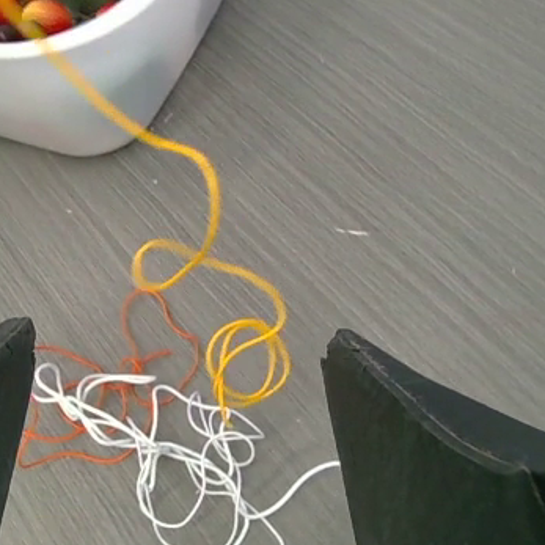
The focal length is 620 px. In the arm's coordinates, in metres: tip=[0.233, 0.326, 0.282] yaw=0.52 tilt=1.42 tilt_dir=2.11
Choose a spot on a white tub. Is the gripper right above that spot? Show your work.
White tub: at (62, 76)
Spot straight below the gripper: (237, 513)
Error right in the image ~ -0.100 m
Error up in the image ~ 0.252 m
Image right, in the arm's axes = (cos(yaw), sin(yaw)) = (cos(0.52), sin(0.52)) = (0.868, 0.497)
Image up, in the arm's axes = (-sin(yaw), cos(yaw)) = (-0.497, 0.868)
Move = error right * image right + error up * image up = -0.100 * (0.868, 0.497) + 0.252 * (-0.497, 0.868) = (-0.212, 0.169) m
Goal = tip + move = (0.233, 0.326) + (-0.212, 0.169) = (0.021, 0.495) m
Distance to move = sqrt((-0.212)**2 + 0.169**2) = 0.271 m
Lined up (within 0.02 m)? 0.271 >= 0.02, so no
